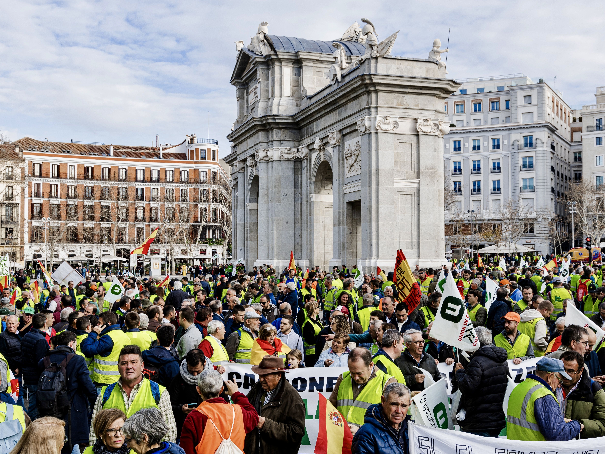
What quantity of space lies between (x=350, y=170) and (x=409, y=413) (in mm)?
25013

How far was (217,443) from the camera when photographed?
498 centimetres

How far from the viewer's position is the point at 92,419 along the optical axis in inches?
220

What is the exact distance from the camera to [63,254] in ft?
258

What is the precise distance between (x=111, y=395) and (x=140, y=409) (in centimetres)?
64

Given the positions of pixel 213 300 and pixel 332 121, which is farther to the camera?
pixel 332 121

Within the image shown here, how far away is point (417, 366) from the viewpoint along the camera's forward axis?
7305 mm

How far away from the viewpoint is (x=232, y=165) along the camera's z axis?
47.2m

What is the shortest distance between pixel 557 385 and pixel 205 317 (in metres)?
5.15

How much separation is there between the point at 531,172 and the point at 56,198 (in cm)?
5722

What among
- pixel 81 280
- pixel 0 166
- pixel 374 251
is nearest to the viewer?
pixel 81 280

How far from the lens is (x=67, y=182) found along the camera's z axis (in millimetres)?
80132

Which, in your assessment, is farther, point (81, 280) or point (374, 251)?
point (374, 251)

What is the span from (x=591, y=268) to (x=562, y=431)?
19256 mm

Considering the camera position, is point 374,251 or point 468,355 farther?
point 374,251

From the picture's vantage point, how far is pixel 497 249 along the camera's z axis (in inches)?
2296

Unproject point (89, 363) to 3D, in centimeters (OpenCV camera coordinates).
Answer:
(-272, 173, 834)

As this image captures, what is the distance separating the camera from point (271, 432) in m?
5.53

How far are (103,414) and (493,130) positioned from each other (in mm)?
79869

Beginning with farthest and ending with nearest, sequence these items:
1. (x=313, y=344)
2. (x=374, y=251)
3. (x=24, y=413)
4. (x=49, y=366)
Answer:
(x=374, y=251) → (x=313, y=344) → (x=49, y=366) → (x=24, y=413)

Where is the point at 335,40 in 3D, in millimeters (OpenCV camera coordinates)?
(2004, -11353, 39816)

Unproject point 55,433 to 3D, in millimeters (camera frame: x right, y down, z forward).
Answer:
(-1583, 1322, 4205)

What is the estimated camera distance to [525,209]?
7743 cm
